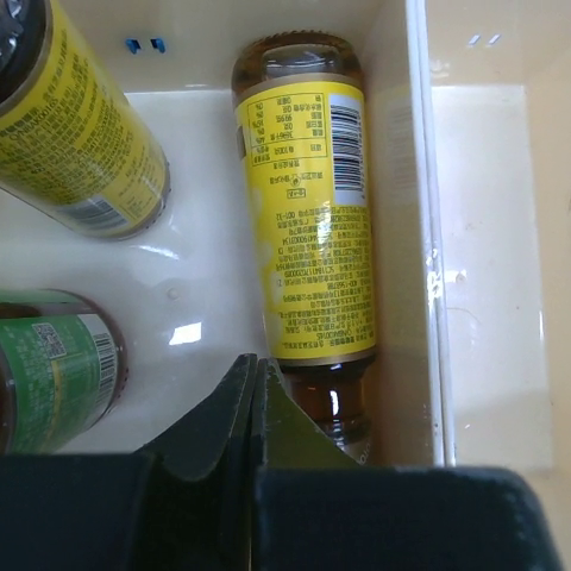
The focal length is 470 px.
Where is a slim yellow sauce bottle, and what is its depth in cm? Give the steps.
Location: (297, 80)
Endpoints: (258, 251), (371, 244)
Apparent span = √((371 − 258)² + (251 − 244)²) = 113 px
True span ≈ 3.6 cm
Distance from the camera = focal length × true span / apparent span = 470 × 3.6 / 113 = 15.0 cm
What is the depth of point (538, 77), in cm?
18.2
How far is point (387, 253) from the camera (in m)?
0.139
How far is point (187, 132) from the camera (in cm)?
17.9
